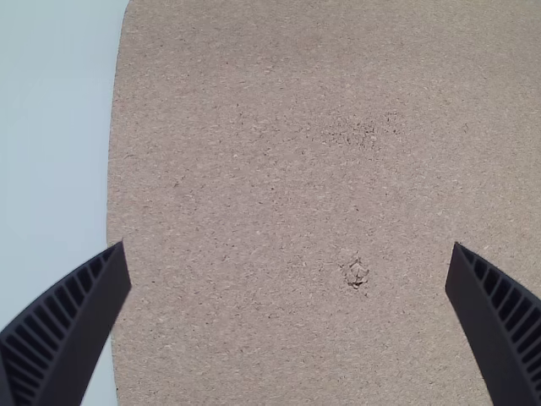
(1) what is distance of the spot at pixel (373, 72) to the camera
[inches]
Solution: 9.5 in or so.
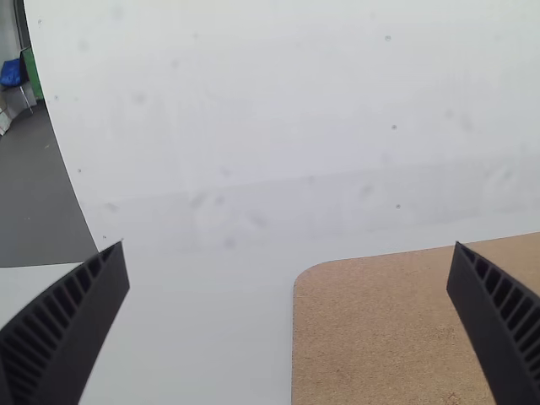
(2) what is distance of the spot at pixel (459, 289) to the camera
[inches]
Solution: 4.8 in or so.
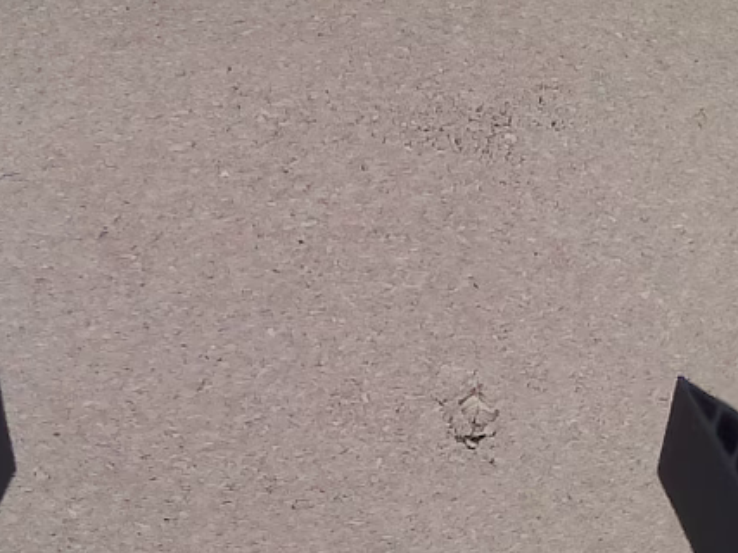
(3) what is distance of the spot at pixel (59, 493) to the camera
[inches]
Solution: 8.1 in or so.
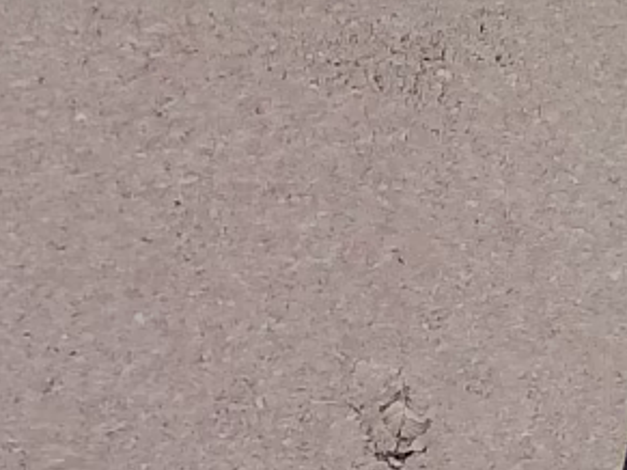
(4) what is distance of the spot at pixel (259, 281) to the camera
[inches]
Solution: 8.5 in or so.
